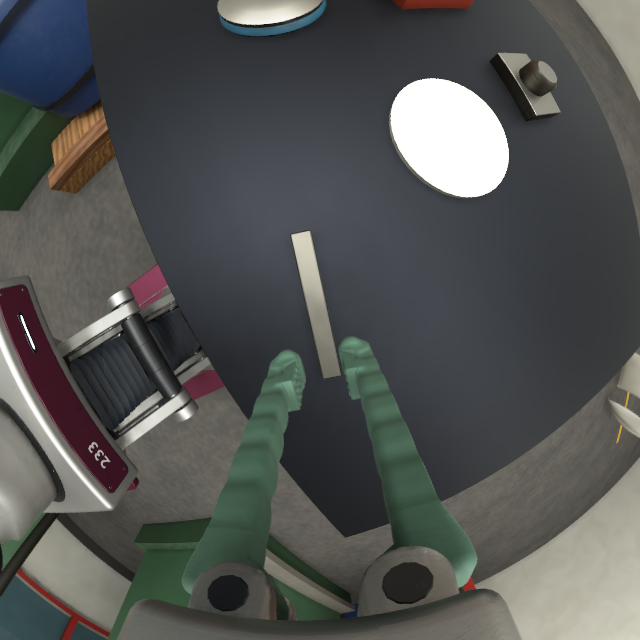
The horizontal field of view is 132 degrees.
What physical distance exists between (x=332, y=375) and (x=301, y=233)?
17.4 centimetres

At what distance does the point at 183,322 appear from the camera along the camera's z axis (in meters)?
0.73

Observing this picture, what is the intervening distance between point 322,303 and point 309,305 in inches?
0.59

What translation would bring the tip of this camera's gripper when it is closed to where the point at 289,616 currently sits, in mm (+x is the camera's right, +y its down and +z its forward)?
(-8, 40, -135)

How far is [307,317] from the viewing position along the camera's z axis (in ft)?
1.11

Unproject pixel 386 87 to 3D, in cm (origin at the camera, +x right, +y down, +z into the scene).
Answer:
(8.7, -30.6, 26.7)

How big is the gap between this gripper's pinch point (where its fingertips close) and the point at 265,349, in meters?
0.19

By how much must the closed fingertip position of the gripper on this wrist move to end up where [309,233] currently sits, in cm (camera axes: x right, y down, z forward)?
(-1.3, -12.3, 12.7)

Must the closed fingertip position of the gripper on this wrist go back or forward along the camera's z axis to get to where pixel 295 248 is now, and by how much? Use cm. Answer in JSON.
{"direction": "forward", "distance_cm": 13.0}

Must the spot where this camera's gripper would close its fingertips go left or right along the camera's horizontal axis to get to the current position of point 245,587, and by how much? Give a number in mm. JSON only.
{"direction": "left", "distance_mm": 16}

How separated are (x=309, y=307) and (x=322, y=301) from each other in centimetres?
1.6

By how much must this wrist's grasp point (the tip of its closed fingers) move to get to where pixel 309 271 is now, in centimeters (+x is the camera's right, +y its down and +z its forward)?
(-1.3, -8.2, 13.7)

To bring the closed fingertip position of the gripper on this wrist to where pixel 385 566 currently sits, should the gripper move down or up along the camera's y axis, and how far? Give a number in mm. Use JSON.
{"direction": "down", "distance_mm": 20}

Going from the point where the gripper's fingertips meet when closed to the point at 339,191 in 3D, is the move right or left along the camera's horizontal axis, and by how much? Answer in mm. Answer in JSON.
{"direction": "right", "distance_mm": 22}

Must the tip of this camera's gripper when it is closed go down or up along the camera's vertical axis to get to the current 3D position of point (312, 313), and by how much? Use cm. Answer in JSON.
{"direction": "up", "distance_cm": 3.5}

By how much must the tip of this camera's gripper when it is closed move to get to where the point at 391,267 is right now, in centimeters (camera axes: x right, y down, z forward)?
(8.6, -9.1, 15.5)

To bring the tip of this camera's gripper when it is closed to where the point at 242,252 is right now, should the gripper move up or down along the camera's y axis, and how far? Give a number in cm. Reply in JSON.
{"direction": "up", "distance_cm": 10.8}

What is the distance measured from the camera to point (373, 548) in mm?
1577

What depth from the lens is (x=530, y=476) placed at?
1.48 m

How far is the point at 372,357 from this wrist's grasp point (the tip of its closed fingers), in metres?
0.04
